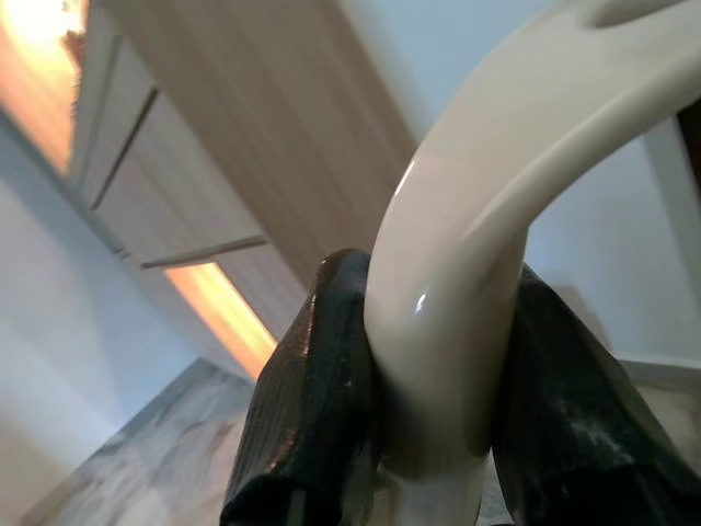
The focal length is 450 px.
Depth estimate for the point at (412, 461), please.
The depth is 6.9 centimetres.
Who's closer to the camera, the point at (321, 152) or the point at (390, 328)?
The point at (390, 328) sits closer.
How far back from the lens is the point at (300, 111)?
I'd estimate 83.5 centimetres.
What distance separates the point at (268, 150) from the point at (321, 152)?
Best guess: 10.5 centimetres.
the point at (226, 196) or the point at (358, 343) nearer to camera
The point at (358, 343) is the nearer one.
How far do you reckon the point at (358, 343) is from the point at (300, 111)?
82.8 centimetres
